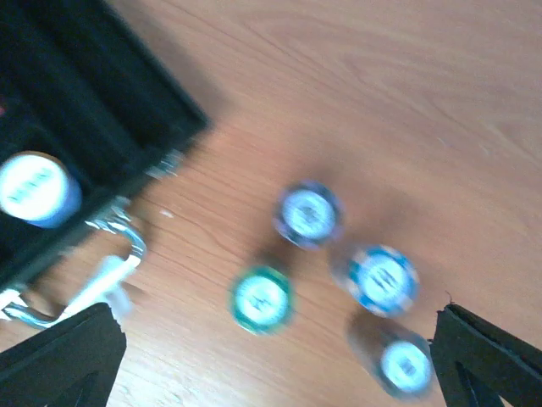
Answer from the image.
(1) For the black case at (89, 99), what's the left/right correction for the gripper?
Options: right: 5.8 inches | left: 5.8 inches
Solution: left: 5.8 inches
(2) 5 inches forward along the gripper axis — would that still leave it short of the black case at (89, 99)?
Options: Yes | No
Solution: Yes
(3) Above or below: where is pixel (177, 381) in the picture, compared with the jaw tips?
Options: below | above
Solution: below
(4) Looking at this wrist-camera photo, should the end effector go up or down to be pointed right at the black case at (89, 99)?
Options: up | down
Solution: up
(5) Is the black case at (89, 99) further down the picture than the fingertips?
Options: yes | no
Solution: no
